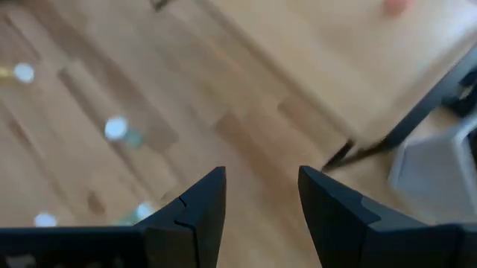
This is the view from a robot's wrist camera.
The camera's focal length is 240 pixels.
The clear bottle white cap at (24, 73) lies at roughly 16 inches from the camera.
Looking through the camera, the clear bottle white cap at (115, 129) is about 15 inches away.
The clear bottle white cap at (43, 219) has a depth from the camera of 13 inches.
